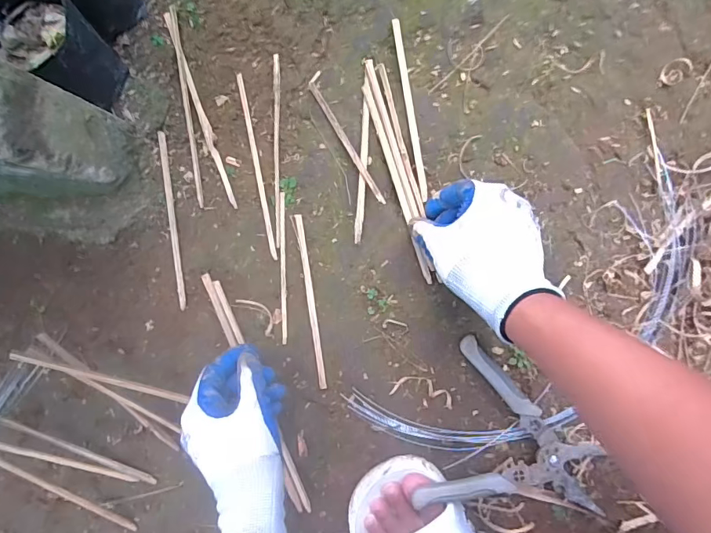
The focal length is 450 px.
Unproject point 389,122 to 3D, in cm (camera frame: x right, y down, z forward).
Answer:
(3.4, -14.5, 46.3)

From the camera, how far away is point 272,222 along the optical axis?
0.49 metres

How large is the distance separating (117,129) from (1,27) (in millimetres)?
131

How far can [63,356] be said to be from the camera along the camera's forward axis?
426 millimetres

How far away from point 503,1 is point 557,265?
0.26 meters

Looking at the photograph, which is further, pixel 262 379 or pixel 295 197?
pixel 295 197

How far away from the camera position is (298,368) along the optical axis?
48.1 centimetres

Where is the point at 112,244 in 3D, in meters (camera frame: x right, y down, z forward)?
(-0.280, -0.025, 0.497)

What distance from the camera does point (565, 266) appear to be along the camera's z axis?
1.518 ft

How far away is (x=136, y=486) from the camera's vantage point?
497mm

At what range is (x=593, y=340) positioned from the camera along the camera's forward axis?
0.972 feet

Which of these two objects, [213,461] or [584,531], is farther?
[584,531]

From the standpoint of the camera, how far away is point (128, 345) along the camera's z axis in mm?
502

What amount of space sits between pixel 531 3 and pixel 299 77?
23.6 centimetres

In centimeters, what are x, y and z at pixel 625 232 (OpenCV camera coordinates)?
(25.4, -3.2, 45.5)

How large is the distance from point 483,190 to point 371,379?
0.22m

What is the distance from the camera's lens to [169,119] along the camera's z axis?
0.48m

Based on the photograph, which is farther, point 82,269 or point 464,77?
point 82,269

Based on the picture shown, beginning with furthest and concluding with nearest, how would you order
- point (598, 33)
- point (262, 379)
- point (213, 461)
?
point (598, 33) → point (262, 379) → point (213, 461)

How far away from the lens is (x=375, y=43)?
0.47m

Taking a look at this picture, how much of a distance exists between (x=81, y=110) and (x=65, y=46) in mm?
59

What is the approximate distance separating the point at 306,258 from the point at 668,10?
41.0 centimetres

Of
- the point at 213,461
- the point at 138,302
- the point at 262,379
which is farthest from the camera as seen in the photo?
the point at 138,302
